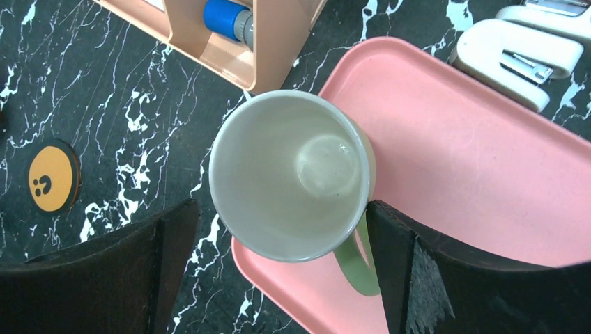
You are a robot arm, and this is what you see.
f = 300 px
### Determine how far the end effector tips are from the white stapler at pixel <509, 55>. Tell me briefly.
Looks like 16.8 centimetres.

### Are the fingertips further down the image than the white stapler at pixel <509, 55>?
Yes.

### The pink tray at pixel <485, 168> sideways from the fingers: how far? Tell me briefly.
Something like 13.8 centimetres to the right.

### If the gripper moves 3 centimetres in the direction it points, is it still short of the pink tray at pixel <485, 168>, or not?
Yes

